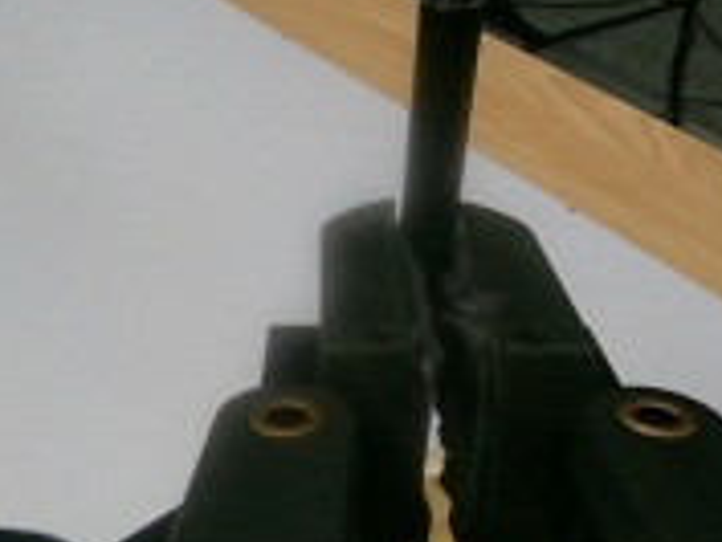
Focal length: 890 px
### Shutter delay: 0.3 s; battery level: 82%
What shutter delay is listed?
The shutter delay is listed as 0.3 s.

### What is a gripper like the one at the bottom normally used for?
Grasping and holding objects

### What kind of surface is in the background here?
It's a plain white or light grey surface with a light wood-grain edge.

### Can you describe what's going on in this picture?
A dark gripper with two jaws is holding a slim black rod upright between its fingertips. Behind it is a pale surface bordered by a strip of light wood, with some dark shapes beyond the edge at the top right. The picture is rather blurry.

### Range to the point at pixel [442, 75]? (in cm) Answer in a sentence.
It's about 8.6 cm away.

